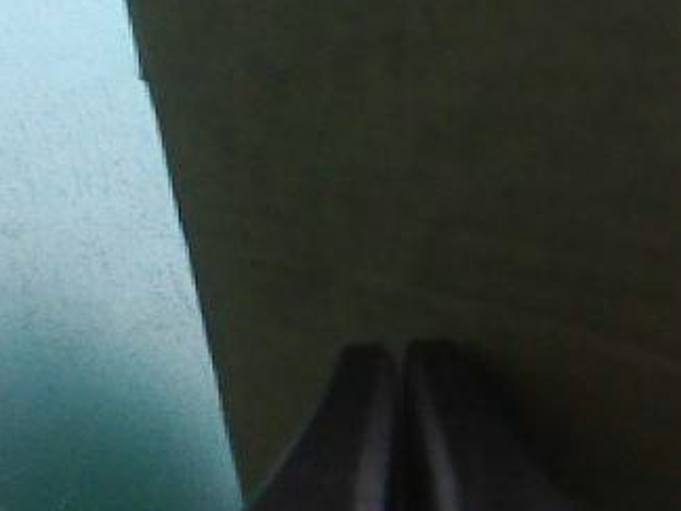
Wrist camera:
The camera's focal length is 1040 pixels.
- How much distance lies between the shadowed board at x=444, y=70 and the spot at x=593, y=49, point to point in cm? Roughly is fine. Reply in plain English.
- About 2 centimetres.
- Camera distance of the shadowed board at x=444, y=70 in cm? Roughly is fine. Reply in plain English.
- Roughly 10 centimetres from the viewpoint.
- If I'm looking through this camera, how far away is the spot at x=555, y=297 in cm? Roughly is fine. Reply in plain English.
- It's about 10 centimetres away.
- In this picture, how far from the camera is the spot at x=436, y=434 in cm? Roughly is fine. Reply in plain English.
- It's roughly 10 centimetres from the lens.
- The spot at x=62, y=7 — depth in cm? Roughly is fine. Reply in plain English.
- It's 50 centimetres away.
- distance from the spot at x=49, y=251 to the spot at x=62, y=7 in cm? Roughly is fine. Reply in plain English.
- Estimated: 13 centimetres.
